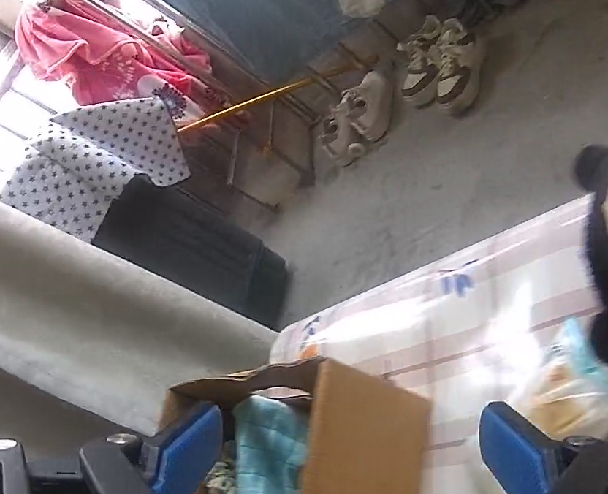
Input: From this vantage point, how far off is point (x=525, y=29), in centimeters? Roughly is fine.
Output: 129 cm
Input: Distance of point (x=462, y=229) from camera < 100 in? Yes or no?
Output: yes
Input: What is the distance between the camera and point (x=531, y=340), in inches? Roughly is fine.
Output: 16 in
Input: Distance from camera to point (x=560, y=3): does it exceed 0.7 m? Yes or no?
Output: yes
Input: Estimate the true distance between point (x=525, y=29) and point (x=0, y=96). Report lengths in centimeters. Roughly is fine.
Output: 183 cm
